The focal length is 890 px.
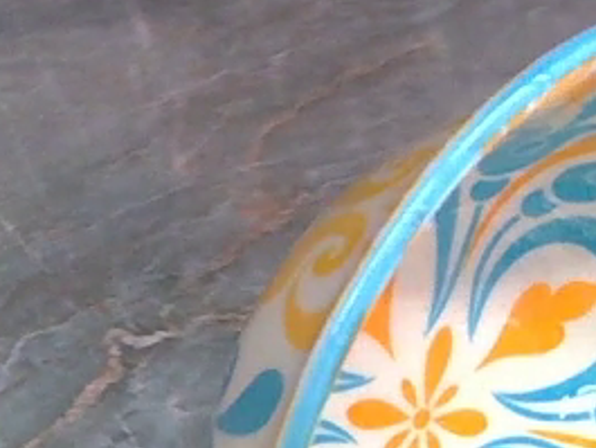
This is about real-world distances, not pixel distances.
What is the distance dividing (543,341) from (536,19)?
0.433ft

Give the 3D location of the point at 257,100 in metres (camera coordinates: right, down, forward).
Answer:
(-0.010, -0.030, 0.211)

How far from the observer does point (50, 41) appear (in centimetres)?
18.8

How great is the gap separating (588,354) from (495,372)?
0.017 m

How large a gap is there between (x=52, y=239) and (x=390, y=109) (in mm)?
93

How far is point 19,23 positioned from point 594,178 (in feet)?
0.395

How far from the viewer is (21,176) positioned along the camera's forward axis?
7.25 inches

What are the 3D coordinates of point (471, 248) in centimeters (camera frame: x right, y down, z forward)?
(2.7, 0.4, 13.8)

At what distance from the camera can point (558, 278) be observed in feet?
0.487

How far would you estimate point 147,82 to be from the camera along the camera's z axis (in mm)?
198

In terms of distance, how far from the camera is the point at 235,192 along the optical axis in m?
0.208

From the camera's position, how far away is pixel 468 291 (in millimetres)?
142

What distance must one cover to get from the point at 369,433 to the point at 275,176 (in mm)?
89

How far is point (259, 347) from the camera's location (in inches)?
3.50

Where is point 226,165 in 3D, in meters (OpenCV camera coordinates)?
(-0.017, -0.014, 0.207)

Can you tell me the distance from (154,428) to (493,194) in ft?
0.333

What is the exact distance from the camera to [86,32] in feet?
0.627

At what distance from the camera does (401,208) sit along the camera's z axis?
7.8 cm

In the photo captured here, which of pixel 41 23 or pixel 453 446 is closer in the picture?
pixel 453 446
